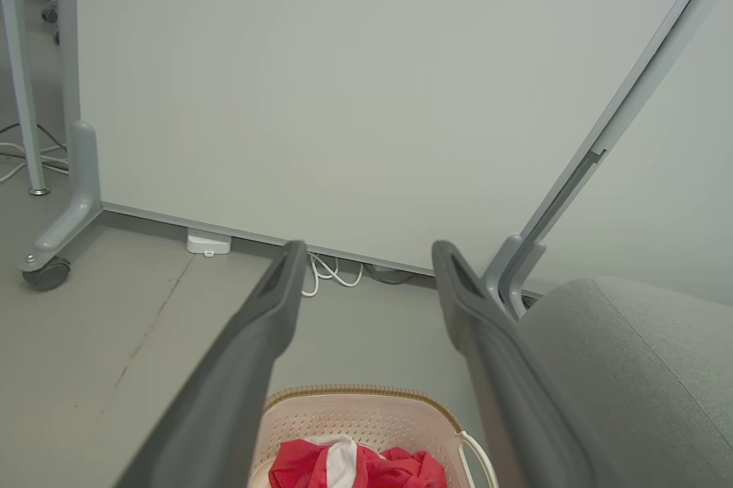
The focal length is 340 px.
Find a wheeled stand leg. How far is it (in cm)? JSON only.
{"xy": [45, 269], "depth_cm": 54.8}
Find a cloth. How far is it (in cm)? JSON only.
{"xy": [321, 462], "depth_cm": 36.6}
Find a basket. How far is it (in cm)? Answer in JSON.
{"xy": [389, 417], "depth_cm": 49.0}
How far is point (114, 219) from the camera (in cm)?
75.3
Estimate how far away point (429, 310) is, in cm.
87.9
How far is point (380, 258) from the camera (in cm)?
85.1
